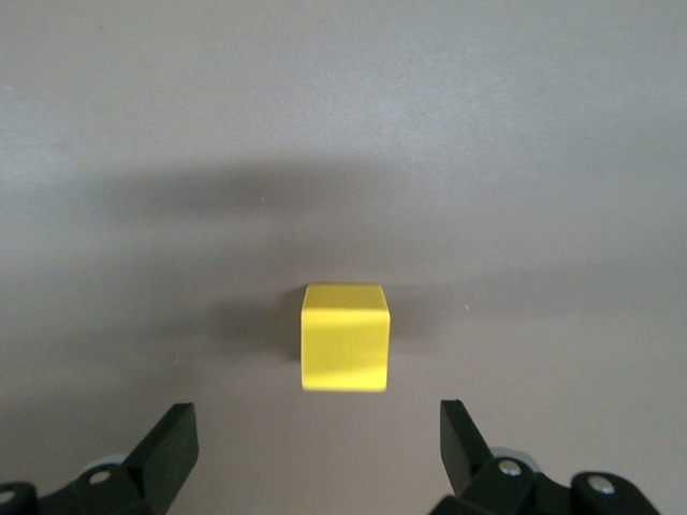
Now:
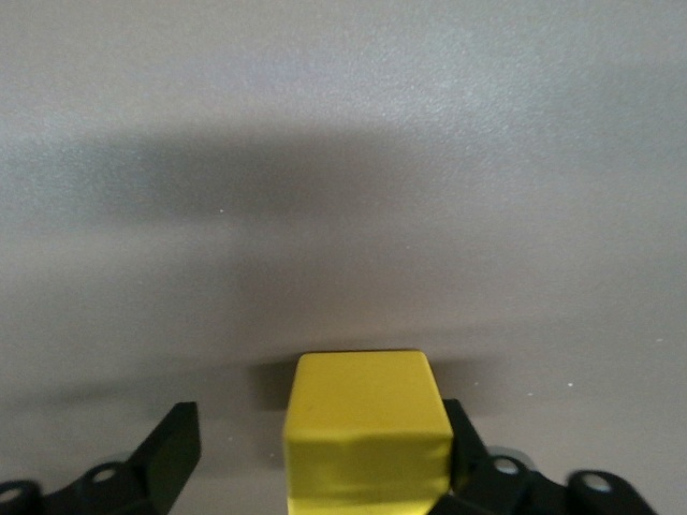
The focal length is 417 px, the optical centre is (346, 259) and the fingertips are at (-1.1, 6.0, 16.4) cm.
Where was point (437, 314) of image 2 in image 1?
[390, 262]
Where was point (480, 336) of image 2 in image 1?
[416, 277]
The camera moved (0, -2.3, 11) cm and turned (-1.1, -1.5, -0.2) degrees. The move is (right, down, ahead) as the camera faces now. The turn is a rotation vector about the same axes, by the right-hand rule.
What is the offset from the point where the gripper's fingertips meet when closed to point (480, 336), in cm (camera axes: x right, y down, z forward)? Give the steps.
Match in image 1: (416, 277)
Lens distortion: small
Without the rotation = (416, 277) rotated by (1.1, 1.5, 0.2) degrees = (427, 269)
Disparity in y = 269 − 336 = -67 px
Pixels from centre = 269 − 259 = 10 px
Depth = (focal length × move down − pixels from centre × move ahead) / disparity = (417 × (-2.3) − 10 × 11) / (-67) = (-959.1 − 110) / (-67) = -1069.1 / (-67) = 16.0 cm
Right of the camera = (x − centre x) × depth / focal length = (480 − 346) × 16.0 / 417 = 5.1 cm
Down from the camera = (y − centre y) × depth / focal length = (336 − 259) × 16.0 / 417 = 3.0 cm
Offset = (right, down, depth) − fingertips = (5.1, 3.0, 16.0) − (-1.1, 6.0, 16.4) = (6.2, -3.0, -0.4) cm
Between the fingers? no
